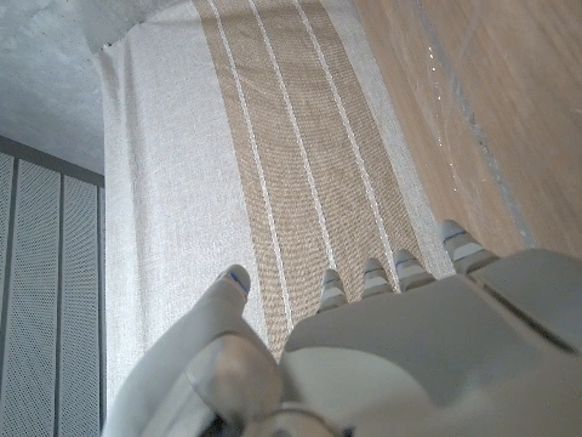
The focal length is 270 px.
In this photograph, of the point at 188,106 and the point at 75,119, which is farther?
the point at 75,119

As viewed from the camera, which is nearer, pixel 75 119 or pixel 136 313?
pixel 136 313

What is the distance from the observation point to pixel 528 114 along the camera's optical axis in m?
0.18

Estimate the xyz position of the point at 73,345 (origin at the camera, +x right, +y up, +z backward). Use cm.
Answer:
(-88.6, -47.5, -106.8)

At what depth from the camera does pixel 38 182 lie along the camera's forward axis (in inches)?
48.17

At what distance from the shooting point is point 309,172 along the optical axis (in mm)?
572

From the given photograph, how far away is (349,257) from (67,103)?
131.7 cm

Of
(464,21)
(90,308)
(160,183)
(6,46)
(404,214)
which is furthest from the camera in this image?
(90,308)

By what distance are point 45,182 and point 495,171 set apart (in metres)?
1.66

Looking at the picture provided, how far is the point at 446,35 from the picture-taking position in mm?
266

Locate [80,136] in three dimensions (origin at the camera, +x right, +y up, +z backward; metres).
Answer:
(-0.984, 0.349, -1.268)

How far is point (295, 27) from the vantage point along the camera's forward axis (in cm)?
68.3

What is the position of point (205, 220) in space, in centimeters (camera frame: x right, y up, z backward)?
(-20.0, -0.5, -62.8)

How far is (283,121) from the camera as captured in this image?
2.041ft

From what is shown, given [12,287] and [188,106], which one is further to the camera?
[12,287]

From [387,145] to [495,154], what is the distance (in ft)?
1.02

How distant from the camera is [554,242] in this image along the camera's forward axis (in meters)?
0.19

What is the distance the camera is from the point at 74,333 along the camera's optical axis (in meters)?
1.09

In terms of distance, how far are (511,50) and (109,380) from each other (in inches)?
32.65

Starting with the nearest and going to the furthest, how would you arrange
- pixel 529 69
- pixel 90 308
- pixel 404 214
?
1. pixel 529 69
2. pixel 404 214
3. pixel 90 308

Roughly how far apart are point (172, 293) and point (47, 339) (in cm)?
82.1

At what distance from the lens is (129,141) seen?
2.597ft

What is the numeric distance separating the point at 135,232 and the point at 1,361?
0.73m
